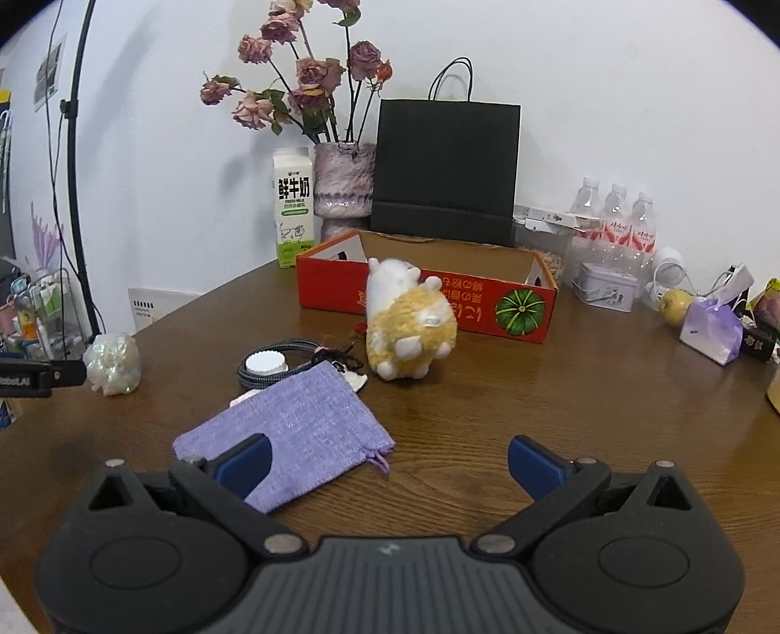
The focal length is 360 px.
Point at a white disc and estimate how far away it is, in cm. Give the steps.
Location: (266, 365)
Endpoints: (245, 367), (285, 358)
Size in the image = sqrt((285 - 245)**2 + (367 - 358)**2) = 41 px
Physical size ~ 3.8 cm
Depth = focal length * physical size / size in the image = 360 * 3.8 / 41 = 33.4 cm
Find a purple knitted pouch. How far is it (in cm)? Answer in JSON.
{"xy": [288, 429], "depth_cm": 23.3}
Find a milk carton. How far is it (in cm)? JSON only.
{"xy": [291, 207], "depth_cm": 61.8}
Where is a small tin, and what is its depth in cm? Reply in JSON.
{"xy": [606, 285], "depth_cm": 54.2}
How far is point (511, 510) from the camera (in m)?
0.202
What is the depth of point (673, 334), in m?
0.478
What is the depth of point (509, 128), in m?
0.490
